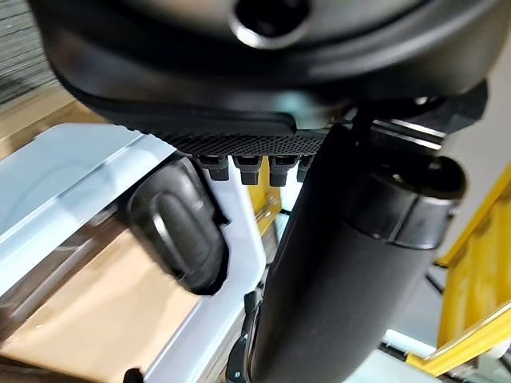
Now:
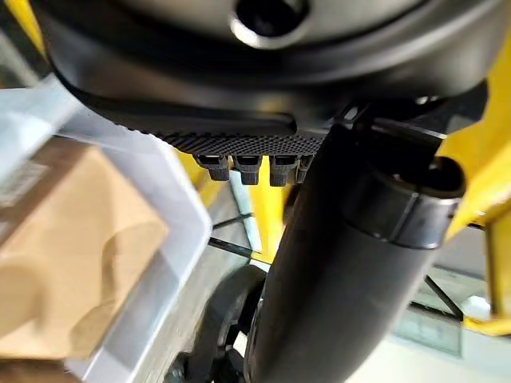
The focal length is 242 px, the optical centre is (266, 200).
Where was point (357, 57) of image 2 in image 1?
on the gripper
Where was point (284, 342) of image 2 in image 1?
on the gripper
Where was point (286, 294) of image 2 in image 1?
on the gripper
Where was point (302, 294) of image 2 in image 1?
on the gripper
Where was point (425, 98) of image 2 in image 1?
on the gripper
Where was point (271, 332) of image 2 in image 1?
on the gripper
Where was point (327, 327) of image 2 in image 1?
on the gripper
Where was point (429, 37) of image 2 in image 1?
on the gripper
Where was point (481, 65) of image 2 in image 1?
on the gripper
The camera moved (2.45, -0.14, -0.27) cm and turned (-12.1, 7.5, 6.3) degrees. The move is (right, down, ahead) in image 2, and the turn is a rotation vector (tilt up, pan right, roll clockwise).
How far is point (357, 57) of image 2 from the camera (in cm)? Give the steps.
In image 1: it moves with the camera, so can't triangulate
Estimated depth: about 4.3 cm
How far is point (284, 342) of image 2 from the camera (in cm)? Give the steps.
In image 1: it moves with the camera, so can't triangulate
Estimated depth: about 7.4 cm
